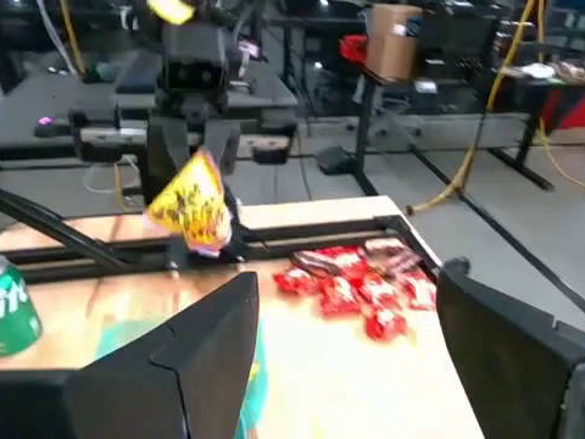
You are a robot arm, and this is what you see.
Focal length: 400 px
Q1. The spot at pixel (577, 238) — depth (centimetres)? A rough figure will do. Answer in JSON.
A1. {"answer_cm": 229}

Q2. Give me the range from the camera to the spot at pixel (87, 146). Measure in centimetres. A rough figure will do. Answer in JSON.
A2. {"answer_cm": 33}

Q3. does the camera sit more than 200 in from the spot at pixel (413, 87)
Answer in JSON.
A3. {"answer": false}

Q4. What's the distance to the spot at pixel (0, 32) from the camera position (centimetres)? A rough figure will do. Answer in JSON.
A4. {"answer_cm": 303}

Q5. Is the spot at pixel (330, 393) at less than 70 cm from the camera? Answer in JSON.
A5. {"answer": true}

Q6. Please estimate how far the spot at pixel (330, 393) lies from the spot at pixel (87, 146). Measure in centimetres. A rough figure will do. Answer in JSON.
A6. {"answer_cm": 38}

